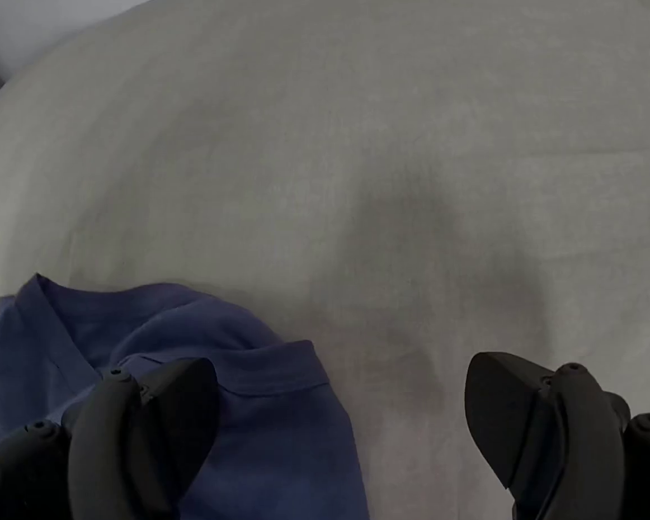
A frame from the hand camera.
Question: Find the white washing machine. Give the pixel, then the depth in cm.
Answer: Not visible

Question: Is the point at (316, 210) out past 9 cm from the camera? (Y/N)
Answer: Y

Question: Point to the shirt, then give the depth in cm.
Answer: (272, 424), 9 cm

